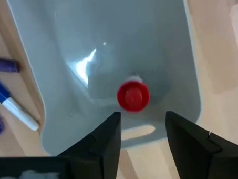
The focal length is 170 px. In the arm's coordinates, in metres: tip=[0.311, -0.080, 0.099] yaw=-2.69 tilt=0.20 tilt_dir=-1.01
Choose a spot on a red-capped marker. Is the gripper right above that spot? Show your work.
Red-capped marker: pixel (133, 96)
Going straight down, the gripper lands at: (141, 93)
Gap right in the image ≈ -0.009 m
Gap up in the image ≈ 0.019 m
Image right, in the arm's axes = (cos(yaw), sin(yaw)) = (cos(-2.69), sin(-2.69)) = (-0.900, -0.436)
Image up, in the arm's axes = (-sin(yaw), cos(yaw)) = (0.436, -0.900)
Move = gap right * image right + gap up * image up = -0.009 * (-0.900, -0.436) + 0.019 * (0.436, -0.900) = (0.016, -0.013) m
Goal = tip + move = (0.311, -0.080) + (0.016, -0.013) = (0.327, -0.093) m
Length of the move = sqrt(0.016^2 + (-0.013)^2) = 0.021 m
Lined up (within 0.02 m)? 0.021 >= 0.02, so no
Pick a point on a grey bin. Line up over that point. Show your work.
Grey bin: pixel (174, 61)
Going straight down, the gripper lands at: (141, 93)
Gap right in the image ≈ 0.034 m
Gap up in the image ≈ 0.039 m
Image right, in the arm's axes = (cos(yaw), sin(yaw)) = (cos(-2.69), sin(-2.69)) = (-0.900, -0.436)
Image up, in the arm's axes = (-sin(yaw), cos(yaw)) = (0.436, -0.900)
Move = gap right * image right + gap up * image up = 0.034 * (-0.900, -0.436) + 0.039 * (0.436, -0.900) = (-0.014, -0.050) m
Goal = tip + move = (0.311, -0.080) + (-0.014, -0.050) = (0.297, -0.130) m
Length of the move = sqrt((-0.014)^2 + (-0.050)^2) = 0.052 m
Lined up before moving (within 0.02 m)? 0.052 >= 0.02, so no
